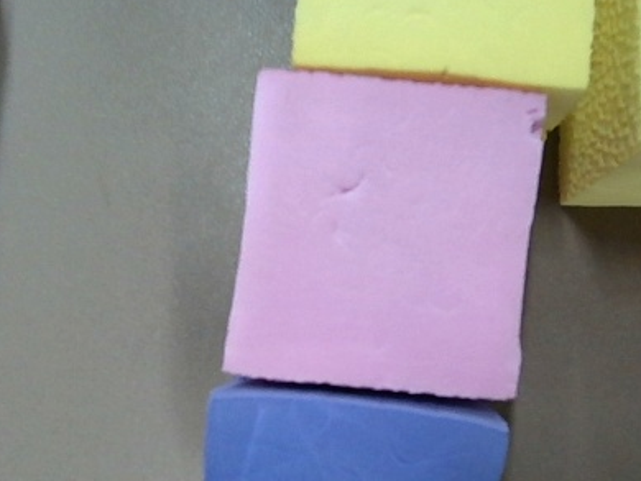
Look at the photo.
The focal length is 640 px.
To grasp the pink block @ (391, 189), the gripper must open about 5.5 cm.
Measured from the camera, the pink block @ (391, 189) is 12.6 cm away.
